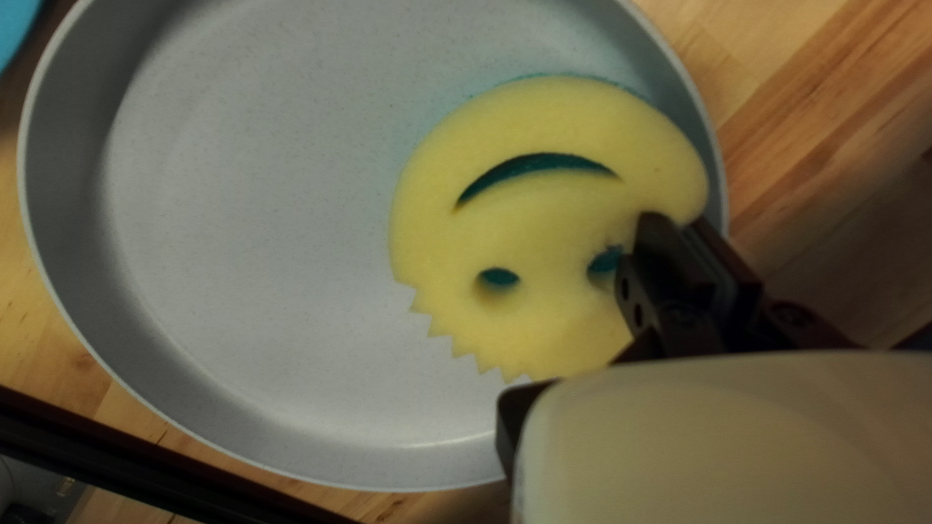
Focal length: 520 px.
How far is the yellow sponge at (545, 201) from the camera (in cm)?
15.9
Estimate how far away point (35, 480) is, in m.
0.281
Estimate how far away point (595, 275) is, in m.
0.162
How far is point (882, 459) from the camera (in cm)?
6.3
